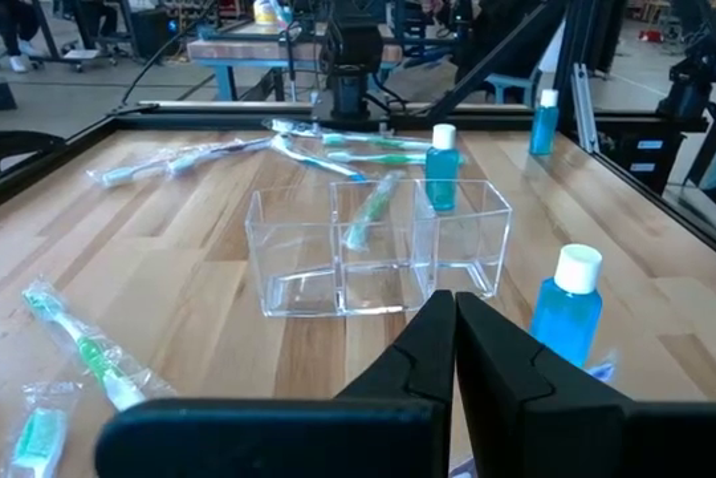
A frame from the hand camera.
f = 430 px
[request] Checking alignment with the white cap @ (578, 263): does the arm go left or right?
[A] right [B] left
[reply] [A]
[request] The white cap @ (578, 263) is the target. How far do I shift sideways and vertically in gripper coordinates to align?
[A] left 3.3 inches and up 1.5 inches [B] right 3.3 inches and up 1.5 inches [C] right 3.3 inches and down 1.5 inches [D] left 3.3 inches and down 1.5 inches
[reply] [C]
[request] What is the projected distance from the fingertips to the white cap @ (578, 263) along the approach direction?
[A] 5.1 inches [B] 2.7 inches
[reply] [A]
